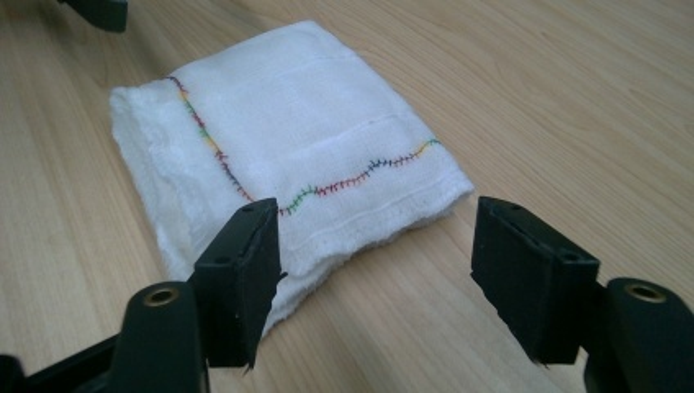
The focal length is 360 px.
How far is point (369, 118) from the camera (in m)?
0.170
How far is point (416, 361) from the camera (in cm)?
14.1
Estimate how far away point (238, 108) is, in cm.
17.5
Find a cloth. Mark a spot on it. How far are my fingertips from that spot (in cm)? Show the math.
Where the fingertips would meet: at (374, 217), depth ≈ 11.2 cm
Cloth: at (285, 148), depth ≈ 16.4 cm
Ahead = object depth - fingertip depth = 16.4 - 11.2 = 5.2 cm
Right of the fingertips ≈ -3.7 cm
Down from the fingertips ≈ -2.9 cm
Distance = √(ahead² + right² + down²) = √(5.2² + (-3.7)² + (-2.9)²) = 7.0 cm
